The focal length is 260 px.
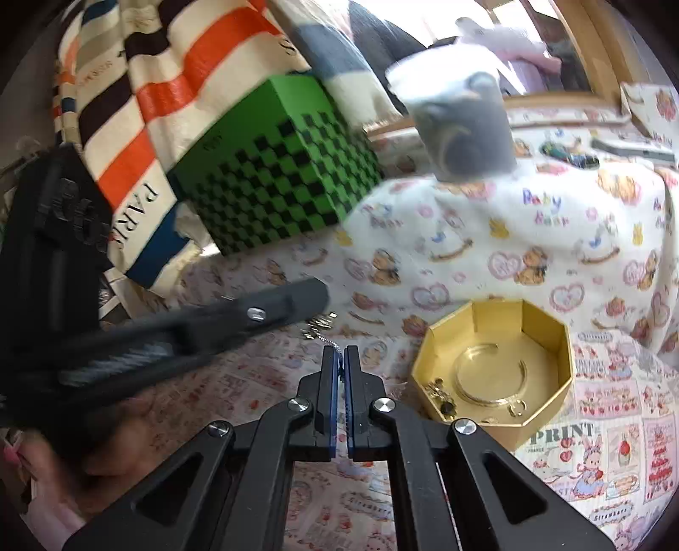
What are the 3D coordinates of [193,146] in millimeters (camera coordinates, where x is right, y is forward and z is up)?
(-146, 203, 139)

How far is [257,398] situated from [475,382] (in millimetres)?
226

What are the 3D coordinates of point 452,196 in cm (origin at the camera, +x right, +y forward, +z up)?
(8.2, 16.9, 6.5)

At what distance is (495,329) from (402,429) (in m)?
0.196

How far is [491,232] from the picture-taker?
0.553ft

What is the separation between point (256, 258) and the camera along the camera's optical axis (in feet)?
0.979

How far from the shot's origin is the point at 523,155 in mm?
188

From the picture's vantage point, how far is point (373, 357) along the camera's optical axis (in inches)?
10.39

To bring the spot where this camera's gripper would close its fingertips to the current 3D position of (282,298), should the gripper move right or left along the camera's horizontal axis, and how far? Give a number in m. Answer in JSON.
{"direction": "left", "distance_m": 0.026}

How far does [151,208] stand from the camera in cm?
32.0

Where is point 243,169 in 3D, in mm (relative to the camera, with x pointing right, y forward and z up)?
(-84, 201, 102)

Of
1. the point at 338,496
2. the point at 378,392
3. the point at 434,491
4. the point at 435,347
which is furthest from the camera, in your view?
the point at 435,347

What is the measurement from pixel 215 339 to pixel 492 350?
22.1cm

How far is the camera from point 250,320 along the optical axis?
0.309 feet

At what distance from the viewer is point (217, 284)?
1.246 ft

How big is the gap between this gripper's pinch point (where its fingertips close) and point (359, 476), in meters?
0.109

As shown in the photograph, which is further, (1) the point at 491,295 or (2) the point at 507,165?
(1) the point at 491,295

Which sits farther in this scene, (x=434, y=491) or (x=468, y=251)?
(x=468, y=251)

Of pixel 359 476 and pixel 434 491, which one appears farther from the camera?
pixel 359 476

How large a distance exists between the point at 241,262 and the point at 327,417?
28.1 cm

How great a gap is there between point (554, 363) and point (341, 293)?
223mm

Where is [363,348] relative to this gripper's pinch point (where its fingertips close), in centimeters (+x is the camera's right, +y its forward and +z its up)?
(2.5, 15.2, -3.3)

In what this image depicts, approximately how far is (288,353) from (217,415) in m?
0.121

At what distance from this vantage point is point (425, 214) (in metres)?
0.186

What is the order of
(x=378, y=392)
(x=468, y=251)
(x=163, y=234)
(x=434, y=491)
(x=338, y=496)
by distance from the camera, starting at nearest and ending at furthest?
(x=434, y=491), (x=378, y=392), (x=338, y=496), (x=468, y=251), (x=163, y=234)

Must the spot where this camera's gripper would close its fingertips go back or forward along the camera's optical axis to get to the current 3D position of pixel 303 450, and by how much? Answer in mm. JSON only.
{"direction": "back", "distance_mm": 62}

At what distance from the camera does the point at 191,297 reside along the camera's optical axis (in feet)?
1.490
